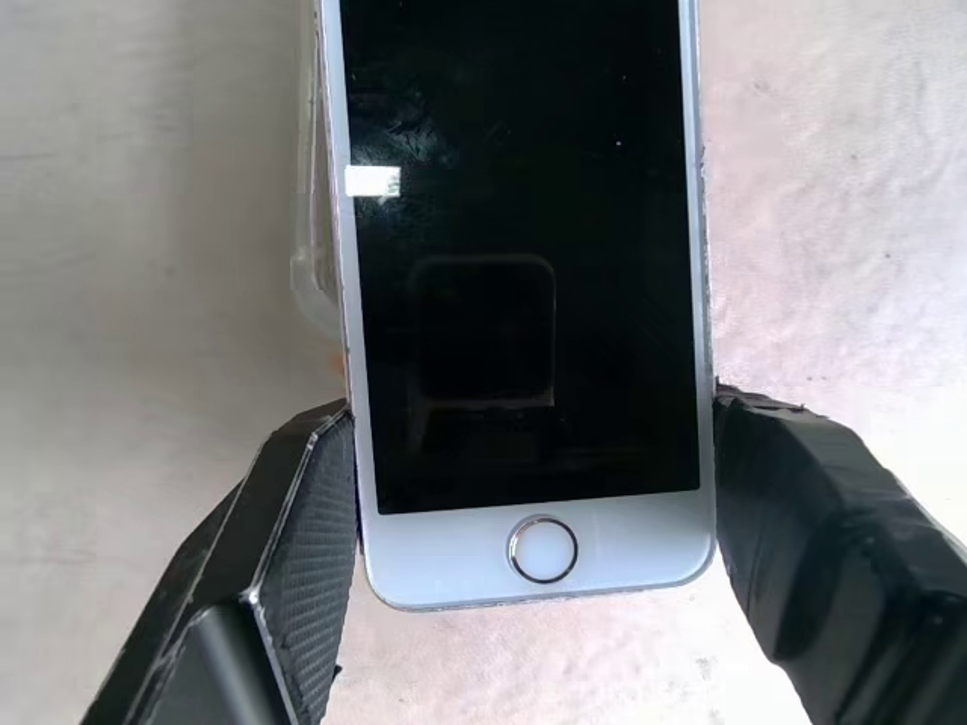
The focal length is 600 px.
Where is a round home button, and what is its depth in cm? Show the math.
Location: (541, 550)
Edges: (514, 533), (571, 567)
Span in the image = √((571 - 514)² + (567 - 533)²) = 66 px
True span ≈ 1.0 cm
Distance from the camera = focal length · true span / span in the image = 600 · 1.0 / 66 = 9.1 cm
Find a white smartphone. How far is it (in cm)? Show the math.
Location: (511, 144)
Edges: (343, 306), (705, 290)
Span in the image = √((705 - 343)² + (306 - 290)²) = 362 px
True span ≈ 5.4 cm
Distance from the camera = focal length · true span / span in the image = 600 · 5.4 / 362 = 9.0 cm
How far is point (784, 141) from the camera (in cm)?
11.1
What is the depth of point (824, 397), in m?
0.117
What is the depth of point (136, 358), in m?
0.108
